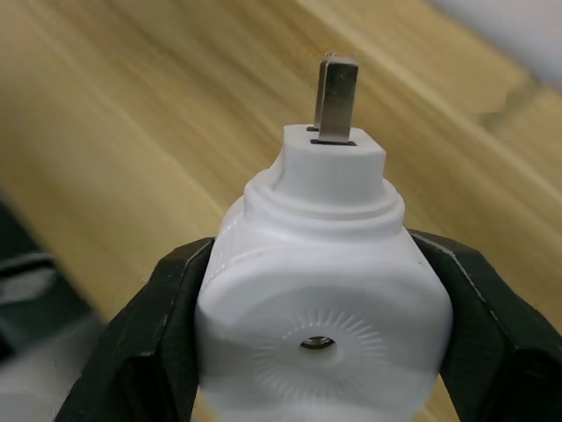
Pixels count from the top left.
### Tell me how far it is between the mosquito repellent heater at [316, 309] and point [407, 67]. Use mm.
About 228 millimeters.

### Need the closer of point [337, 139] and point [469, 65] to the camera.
Point [337, 139].

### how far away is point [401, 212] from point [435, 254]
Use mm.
About 14 millimeters.

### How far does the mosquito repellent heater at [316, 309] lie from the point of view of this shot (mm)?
About 68 millimeters.

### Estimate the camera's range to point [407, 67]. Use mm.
About 243 millimeters.

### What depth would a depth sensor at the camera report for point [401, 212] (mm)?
About 77 millimeters.

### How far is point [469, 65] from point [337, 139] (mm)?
About 220 millimeters.

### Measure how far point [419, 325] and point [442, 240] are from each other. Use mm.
About 24 millimeters.

